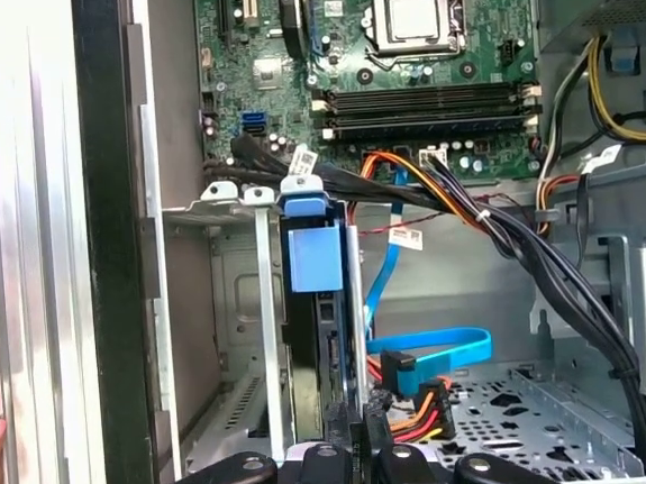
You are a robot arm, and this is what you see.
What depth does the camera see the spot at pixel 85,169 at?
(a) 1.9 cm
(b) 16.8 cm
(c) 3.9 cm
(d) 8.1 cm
b

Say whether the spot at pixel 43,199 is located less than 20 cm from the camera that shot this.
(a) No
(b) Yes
a

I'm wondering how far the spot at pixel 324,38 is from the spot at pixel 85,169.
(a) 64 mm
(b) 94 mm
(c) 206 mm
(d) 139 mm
c

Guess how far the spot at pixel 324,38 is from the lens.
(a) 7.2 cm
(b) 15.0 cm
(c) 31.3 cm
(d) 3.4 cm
c

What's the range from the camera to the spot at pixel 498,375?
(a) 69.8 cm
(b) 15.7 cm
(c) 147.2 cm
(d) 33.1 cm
d

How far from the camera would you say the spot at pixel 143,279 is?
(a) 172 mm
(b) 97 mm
a

